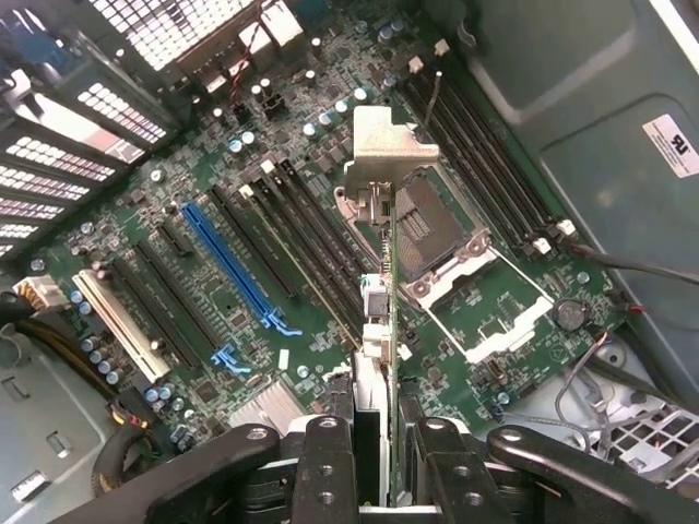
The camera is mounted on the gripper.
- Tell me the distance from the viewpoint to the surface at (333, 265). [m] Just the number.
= 0.291
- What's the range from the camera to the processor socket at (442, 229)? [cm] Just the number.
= 29.2
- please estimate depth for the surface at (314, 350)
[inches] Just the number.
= 11.6
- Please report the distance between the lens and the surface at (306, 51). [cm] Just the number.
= 28.6
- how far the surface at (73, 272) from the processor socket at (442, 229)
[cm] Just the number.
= 25.1
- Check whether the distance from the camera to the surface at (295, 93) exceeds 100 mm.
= Yep
